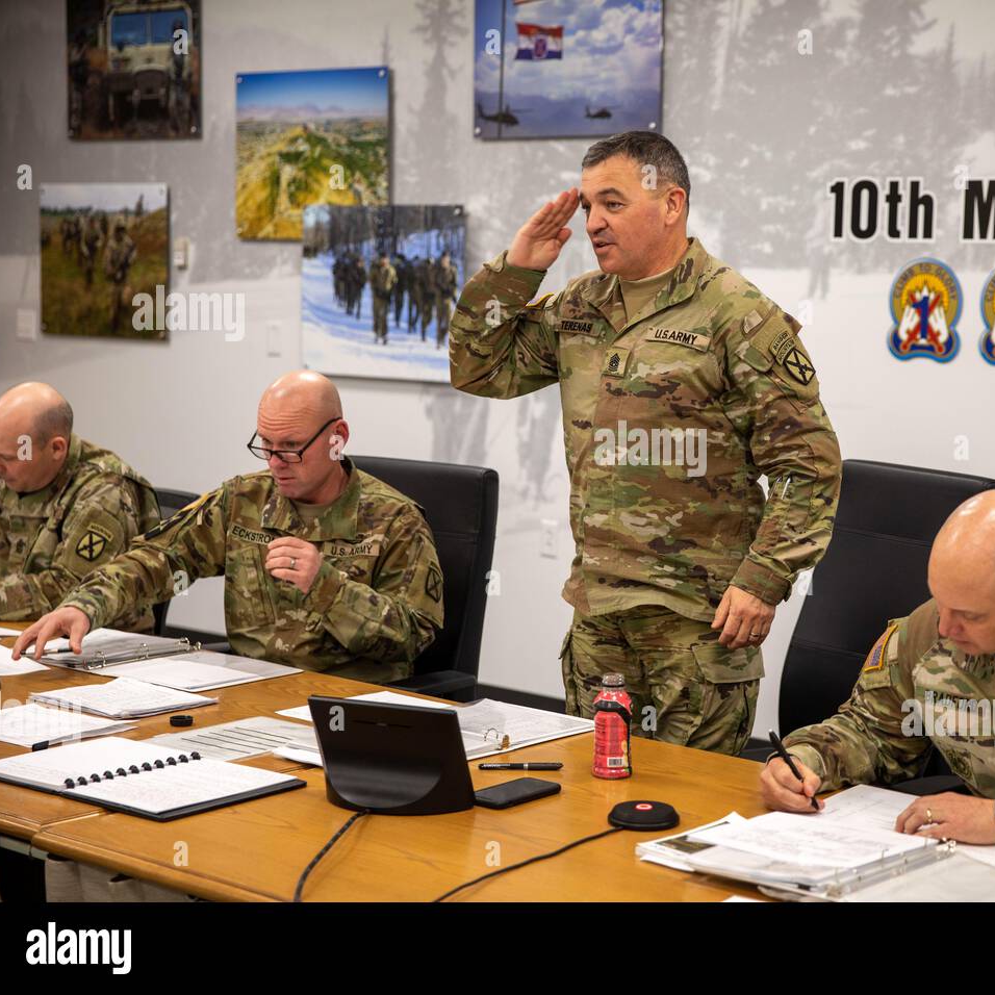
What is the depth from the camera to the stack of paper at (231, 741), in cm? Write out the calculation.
Edge pixels: (147, 741), (312, 728)
Actual span across the view ~ 27.8 cm
Span in the image = sqrt((312 - 147)**2 + (741 - 728)**2) = 166 px
Focal length ~ 1450 px
Depth = focal length * actual span / span in the image = 1450 * 27.8 / 166 = 242.8 cm
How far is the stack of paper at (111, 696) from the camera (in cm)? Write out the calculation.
Edge pixels: (31, 698), (214, 700)
Actual span across the view ~ 33.8 cm
Span in the image = sqrt((214 - 31)**2 + (700 - 698)**2) = 183 px
Depth = focal length * actual span / span in the image = 1450 * 33.8 / 183 = 267.8 cm
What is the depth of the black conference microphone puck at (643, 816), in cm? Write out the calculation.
Edge pixels: (607, 816), (679, 816)
Actual span across the view ~ 10.0 cm
Span in the image = 679 - 607 = 72 px
Depth = focal length * actual span / span in the image = 1450 * 10.0 / 72 = 201.4 cm
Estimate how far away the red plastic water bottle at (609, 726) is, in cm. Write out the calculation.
Edge pixels: (613, 672), (611, 780)
Actual span across the view ~ 16.6 cm
Span in the image = sqrt((613 - 611)**2 + (780 - 672)**2) = 108 px
Depth = focal length * actual span / span in the image = 1450 * 16.6 / 108 = 222.9 cm
